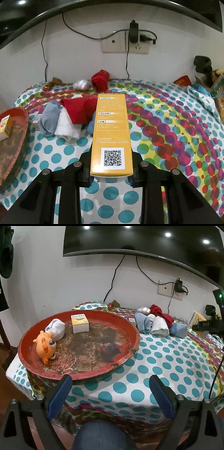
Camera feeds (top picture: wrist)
Between the long yellow box at pixel (x=111, y=131) and the white ball at pixel (x=81, y=84), the one that lies farther from the camera is the white ball.
Seen from the camera, the dotted tablecloth at pixel (x=171, y=138) lies at a depth of 20.4 cm.
In this photo, of the spot at pixel (x=194, y=114) and the spot at pixel (x=61, y=164), the one closer to the camera is the spot at pixel (x=61, y=164).
The distance separating the red roll at pixel (x=100, y=81) and the white ball at pixel (x=81, y=84) is roughly 6.7 cm.
